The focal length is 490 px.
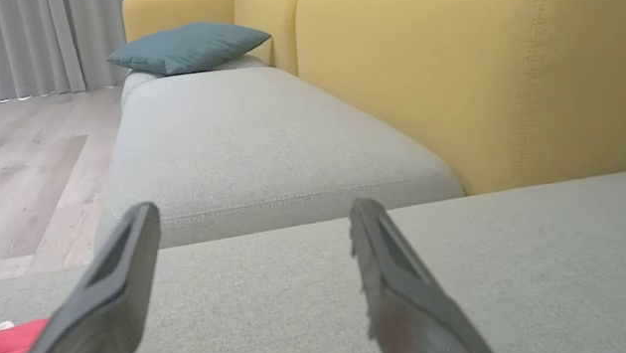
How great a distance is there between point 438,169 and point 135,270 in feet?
2.42

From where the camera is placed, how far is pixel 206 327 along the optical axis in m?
0.36

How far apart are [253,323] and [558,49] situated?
56.1cm

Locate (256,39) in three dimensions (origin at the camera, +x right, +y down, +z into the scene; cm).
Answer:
(-21.5, -52.5, 184.3)

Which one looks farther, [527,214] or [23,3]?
[23,3]

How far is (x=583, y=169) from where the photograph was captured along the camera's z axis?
754mm

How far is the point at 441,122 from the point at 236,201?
403mm

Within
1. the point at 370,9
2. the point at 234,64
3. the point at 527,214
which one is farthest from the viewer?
the point at 234,64

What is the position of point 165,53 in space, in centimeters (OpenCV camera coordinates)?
(-51.9, -43.6, 166.2)

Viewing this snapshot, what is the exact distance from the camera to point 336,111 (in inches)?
40.49

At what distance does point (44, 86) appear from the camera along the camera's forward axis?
337.2 cm

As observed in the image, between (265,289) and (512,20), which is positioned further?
(512,20)

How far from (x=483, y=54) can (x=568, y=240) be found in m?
0.37

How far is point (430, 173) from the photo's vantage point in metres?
0.77

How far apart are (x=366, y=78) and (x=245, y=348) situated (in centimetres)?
91.5

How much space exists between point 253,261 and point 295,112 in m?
0.59

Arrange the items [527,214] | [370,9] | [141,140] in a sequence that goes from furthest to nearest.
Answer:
[370,9]
[141,140]
[527,214]

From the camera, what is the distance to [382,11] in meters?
1.04

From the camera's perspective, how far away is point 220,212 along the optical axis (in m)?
0.66

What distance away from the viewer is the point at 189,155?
2.571 feet

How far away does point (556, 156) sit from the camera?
0.73 m

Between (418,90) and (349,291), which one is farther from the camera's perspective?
(418,90)

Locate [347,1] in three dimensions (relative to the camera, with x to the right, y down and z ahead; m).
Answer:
(0.083, -0.435, 1.221)
